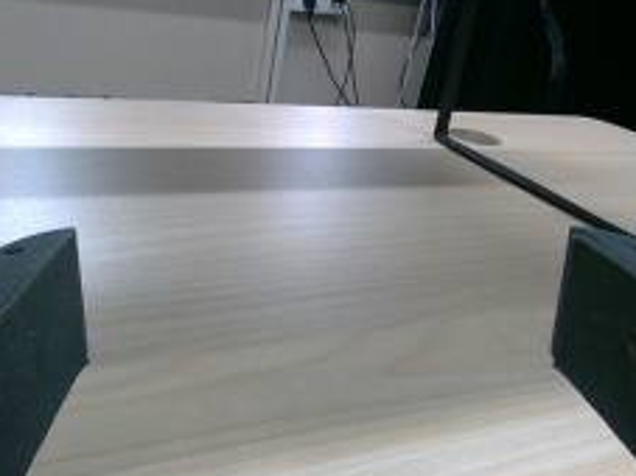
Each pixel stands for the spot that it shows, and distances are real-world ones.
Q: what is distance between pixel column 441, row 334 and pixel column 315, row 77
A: 1510 mm
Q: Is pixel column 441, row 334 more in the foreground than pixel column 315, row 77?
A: Yes
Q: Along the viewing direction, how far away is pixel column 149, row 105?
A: 503 mm
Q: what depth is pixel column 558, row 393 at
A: 223 mm
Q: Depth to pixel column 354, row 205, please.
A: 362 mm
